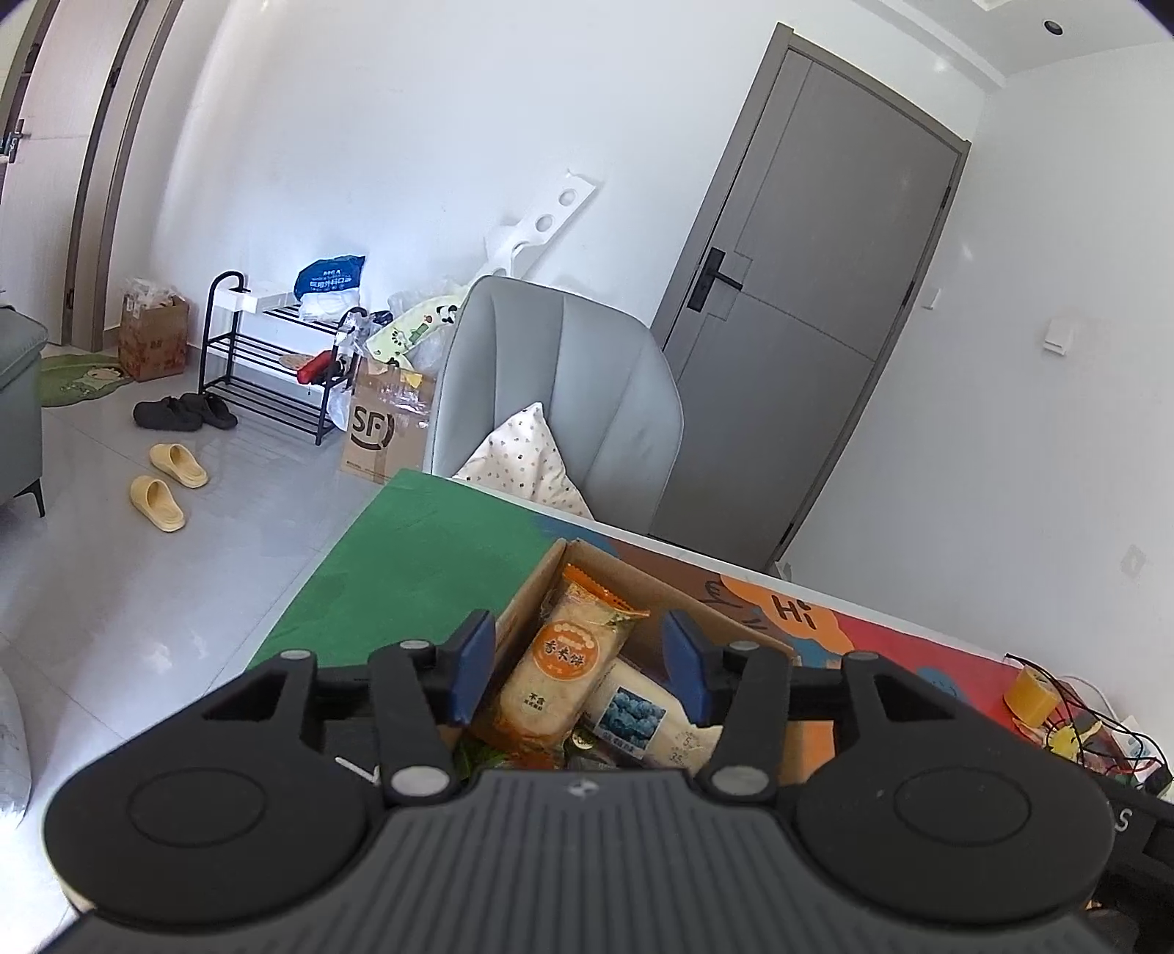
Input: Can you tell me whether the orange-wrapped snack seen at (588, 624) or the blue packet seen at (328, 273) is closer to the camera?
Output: The orange-wrapped snack
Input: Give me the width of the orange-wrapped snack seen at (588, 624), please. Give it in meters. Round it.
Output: Roughly 0.03m
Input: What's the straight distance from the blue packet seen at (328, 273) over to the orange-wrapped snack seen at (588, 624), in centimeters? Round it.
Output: Roughly 173cm
